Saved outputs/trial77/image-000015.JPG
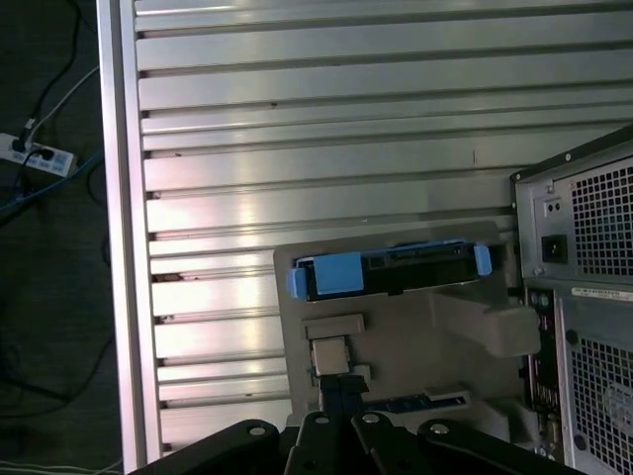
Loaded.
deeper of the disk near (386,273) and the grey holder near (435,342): the grey holder
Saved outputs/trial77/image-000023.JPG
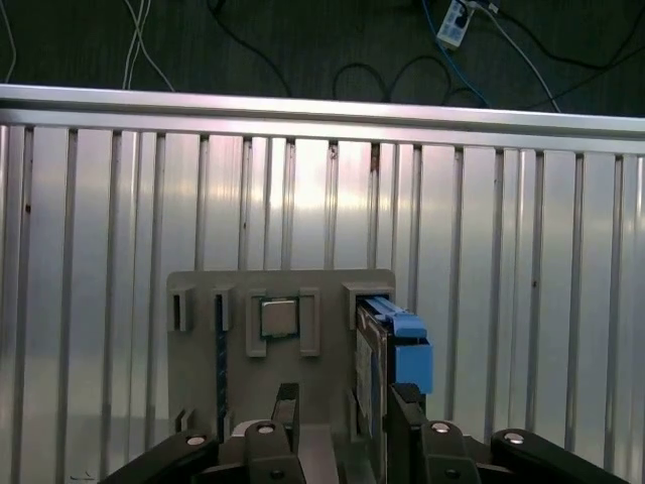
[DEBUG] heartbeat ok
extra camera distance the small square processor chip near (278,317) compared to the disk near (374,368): 11 centimetres
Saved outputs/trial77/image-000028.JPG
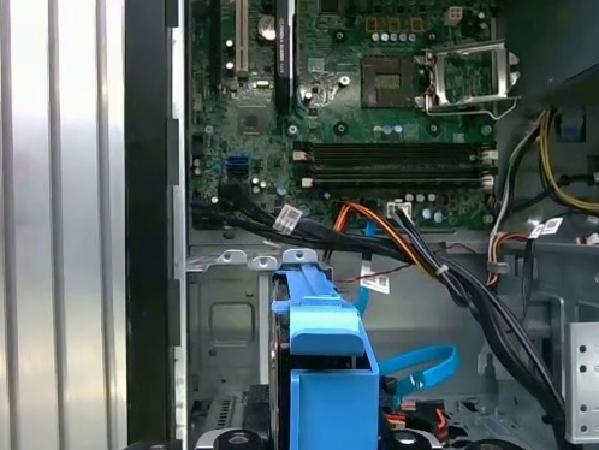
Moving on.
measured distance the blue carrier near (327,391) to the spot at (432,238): 30 centimetres
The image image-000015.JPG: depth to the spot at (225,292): 37 centimetres
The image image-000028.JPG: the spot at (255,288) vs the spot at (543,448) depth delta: 7 centimetres
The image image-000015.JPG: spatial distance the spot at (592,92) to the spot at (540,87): 5 centimetres
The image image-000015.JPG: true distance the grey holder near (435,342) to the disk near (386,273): 18 centimetres
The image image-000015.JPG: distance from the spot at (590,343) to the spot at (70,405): 135 centimetres
